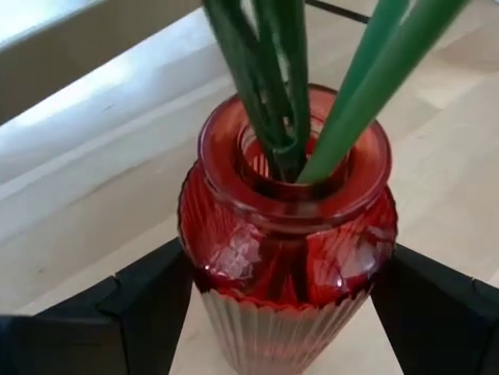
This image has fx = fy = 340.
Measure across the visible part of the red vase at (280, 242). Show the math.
Real span ≈ 5.1 cm
Opposite edges: (178, 224), (385, 261)
Span in the image = √((385 − 178)² + (261 − 224)²) = 210 px
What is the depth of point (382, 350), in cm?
16.0
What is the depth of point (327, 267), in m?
0.073
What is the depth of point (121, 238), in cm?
19.8
